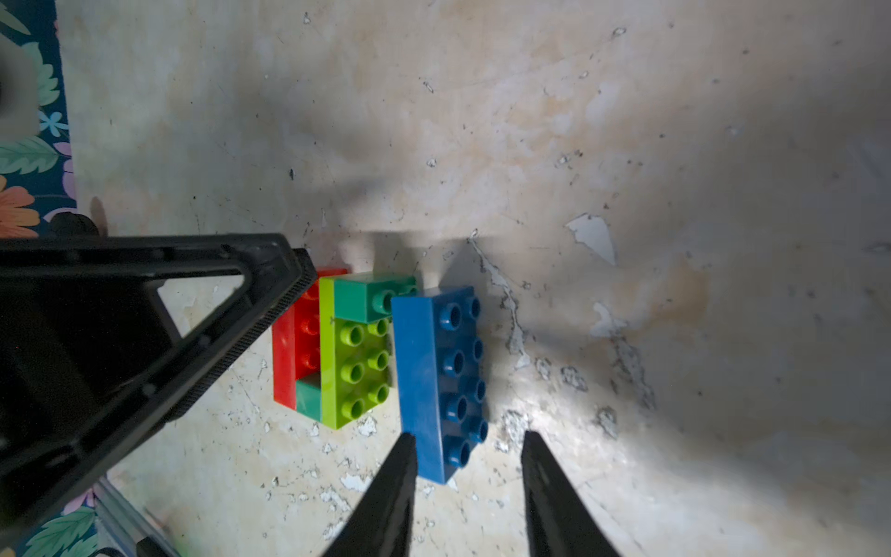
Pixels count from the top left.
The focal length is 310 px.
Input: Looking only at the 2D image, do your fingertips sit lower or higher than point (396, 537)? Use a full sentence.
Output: The fingertips are higher in the 2D image.
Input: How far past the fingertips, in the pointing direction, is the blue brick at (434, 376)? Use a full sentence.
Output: The approach-axis offset between the TCP and the blue brick at (434, 376) is 17 mm.
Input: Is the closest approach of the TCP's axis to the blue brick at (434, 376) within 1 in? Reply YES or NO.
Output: YES
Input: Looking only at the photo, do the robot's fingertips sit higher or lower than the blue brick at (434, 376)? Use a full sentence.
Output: In the photo, the robot's fingertips appear lower than the blue brick at (434, 376).
